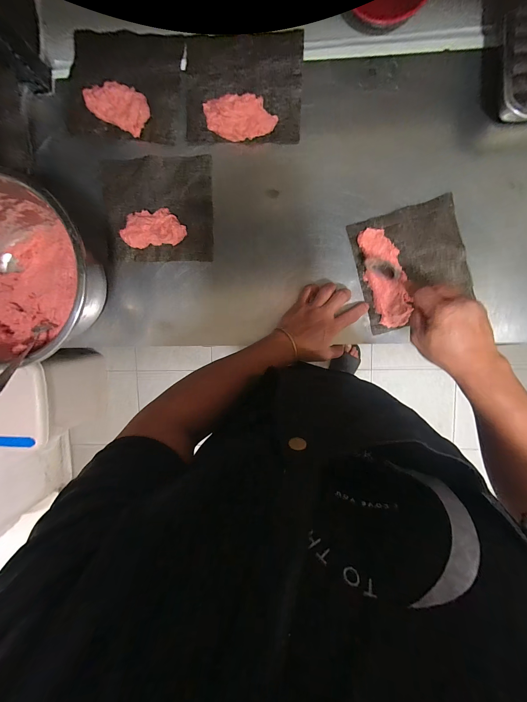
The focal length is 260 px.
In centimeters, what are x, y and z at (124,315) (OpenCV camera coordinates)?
(-28.6, -7.3, 54.7)

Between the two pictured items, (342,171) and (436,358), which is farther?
(342,171)

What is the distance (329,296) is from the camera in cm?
44.0

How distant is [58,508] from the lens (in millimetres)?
221

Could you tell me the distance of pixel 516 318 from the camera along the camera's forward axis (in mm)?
466

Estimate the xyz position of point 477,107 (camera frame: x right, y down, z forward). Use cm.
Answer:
(34.9, -39.7, 43.1)

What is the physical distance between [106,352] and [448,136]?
56.20 inches

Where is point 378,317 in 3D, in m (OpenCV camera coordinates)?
(0.207, -0.061, 0.476)

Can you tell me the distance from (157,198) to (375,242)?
15.65 inches

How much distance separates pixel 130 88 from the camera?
460 mm

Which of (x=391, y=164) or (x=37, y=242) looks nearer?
(x=391, y=164)

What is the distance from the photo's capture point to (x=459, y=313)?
32.4 cm

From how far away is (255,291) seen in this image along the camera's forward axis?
19.08 inches

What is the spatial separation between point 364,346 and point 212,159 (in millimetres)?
1017

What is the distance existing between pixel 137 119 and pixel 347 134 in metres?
0.363

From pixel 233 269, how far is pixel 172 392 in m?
0.248

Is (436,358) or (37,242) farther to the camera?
(37,242)

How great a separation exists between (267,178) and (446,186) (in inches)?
12.12

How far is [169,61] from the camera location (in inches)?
17.92

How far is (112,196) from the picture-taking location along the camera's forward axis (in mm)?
472

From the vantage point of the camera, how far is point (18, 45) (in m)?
0.419
